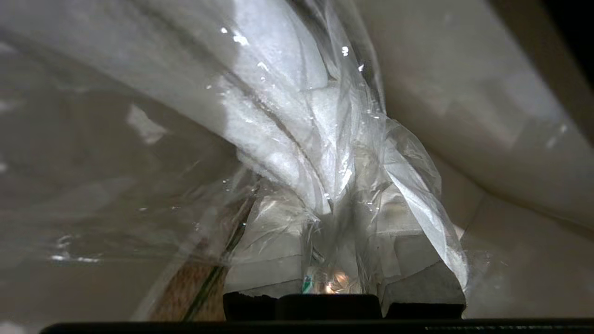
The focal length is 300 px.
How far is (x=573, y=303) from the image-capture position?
26.4 centimetres

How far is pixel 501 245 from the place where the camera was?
0.319 metres

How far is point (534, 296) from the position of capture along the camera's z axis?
0.284 m

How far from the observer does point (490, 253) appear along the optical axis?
1.057 feet

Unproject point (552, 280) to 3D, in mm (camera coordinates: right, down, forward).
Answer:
(240, 110, 280)

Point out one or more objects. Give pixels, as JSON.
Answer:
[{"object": "brown printed packet", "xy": [194, 288]}, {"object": "white slippers", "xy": [288, 120]}]

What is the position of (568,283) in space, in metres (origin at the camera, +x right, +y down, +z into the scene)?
(0.248, 0.109, 0.272)

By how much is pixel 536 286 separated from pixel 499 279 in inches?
1.19

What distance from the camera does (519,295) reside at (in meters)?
0.292

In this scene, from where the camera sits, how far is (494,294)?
306mm

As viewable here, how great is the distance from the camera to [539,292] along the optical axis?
0.283 meters

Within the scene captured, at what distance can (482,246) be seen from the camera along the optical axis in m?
0.330
